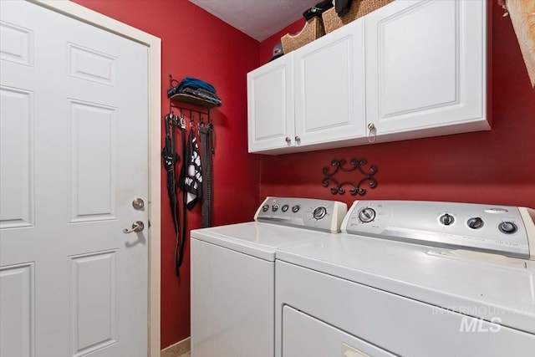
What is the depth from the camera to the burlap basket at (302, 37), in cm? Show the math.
Edge pixels: (281, 46), (323, 23)
Physical size parallel to the image plane ≈ 29.8 cm
Size in the image = sqrt((323 - 281)^2 + (46 - 23)^2) = 48 px
Focal length ≈ 250 px
Depth = focal length * physical size / size in the image = 250 * 29.8 / 48 = 155.2 cm
